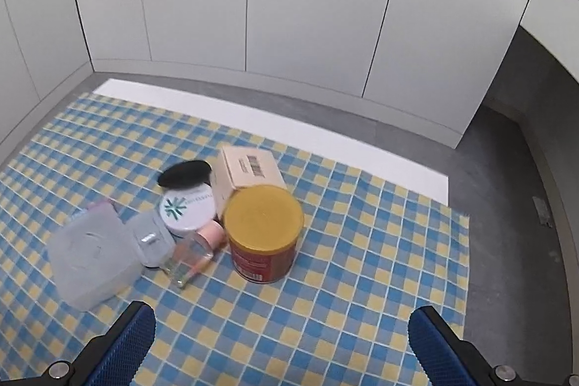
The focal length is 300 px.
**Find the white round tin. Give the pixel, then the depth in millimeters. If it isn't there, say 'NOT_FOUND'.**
(186, 209), 266 mm

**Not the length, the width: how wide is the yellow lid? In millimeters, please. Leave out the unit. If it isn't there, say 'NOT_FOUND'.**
56

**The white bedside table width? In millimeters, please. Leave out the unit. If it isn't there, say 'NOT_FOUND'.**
NOT_FOUND

